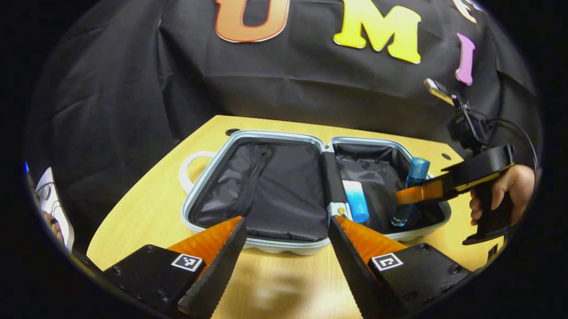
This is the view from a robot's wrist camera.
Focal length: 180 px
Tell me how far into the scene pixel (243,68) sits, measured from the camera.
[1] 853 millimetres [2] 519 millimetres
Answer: [2]
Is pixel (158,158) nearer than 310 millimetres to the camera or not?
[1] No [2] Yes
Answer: [1]
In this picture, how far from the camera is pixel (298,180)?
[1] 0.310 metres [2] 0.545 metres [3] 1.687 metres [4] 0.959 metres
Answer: [1]
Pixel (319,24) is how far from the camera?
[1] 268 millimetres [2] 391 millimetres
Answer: [2]
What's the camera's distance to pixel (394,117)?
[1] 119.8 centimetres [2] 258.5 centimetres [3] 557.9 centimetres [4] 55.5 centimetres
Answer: [4]
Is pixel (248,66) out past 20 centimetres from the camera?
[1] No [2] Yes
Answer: [2]
